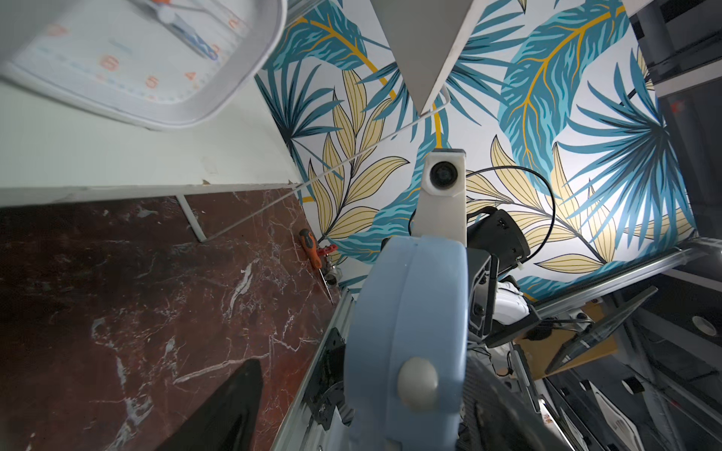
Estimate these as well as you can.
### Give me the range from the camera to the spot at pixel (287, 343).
That's 42.7 cm.

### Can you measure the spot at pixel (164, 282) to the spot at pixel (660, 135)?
Best guess: 107.8 cm.

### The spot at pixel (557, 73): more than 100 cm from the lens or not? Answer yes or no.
No.

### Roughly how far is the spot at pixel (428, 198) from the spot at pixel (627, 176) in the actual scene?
They're about 78.9 cm apart.

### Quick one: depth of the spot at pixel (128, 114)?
Estimated at 10.9 cm.

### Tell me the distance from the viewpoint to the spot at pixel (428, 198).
Estimated at 22.0 cm.

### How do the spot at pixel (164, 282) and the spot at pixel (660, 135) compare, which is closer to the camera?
Closer: the spot at pixel (164, 282)

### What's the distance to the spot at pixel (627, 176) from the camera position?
66.5 cm.

